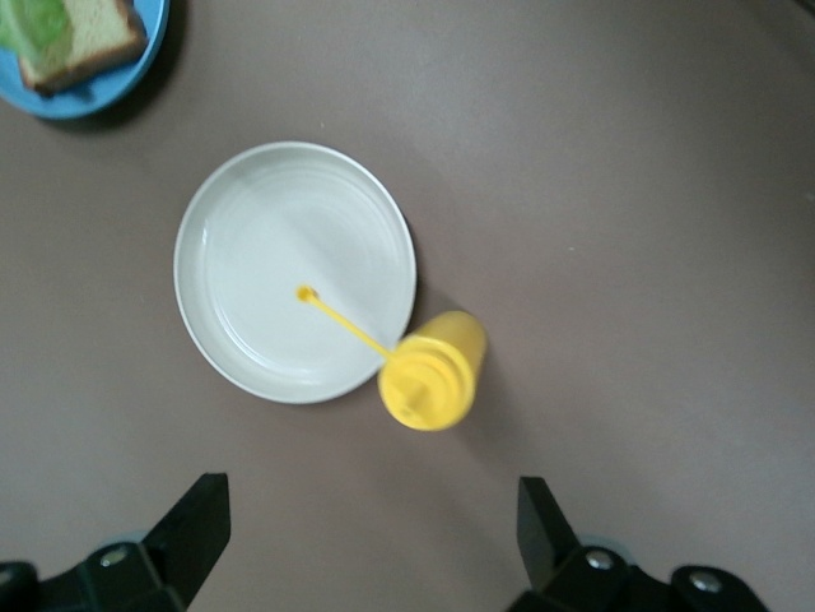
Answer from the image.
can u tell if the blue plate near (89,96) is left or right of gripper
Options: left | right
left

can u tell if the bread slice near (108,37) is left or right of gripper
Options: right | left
left

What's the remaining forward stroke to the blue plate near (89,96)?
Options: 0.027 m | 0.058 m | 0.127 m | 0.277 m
0.277 m

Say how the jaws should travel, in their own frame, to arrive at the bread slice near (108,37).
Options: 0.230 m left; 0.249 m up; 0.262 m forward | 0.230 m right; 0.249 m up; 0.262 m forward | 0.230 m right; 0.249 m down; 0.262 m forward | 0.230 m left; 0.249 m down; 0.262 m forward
0.230 m left; 0.249 m up; 0.262 m forward

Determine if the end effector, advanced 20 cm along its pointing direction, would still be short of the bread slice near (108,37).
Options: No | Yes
Yes

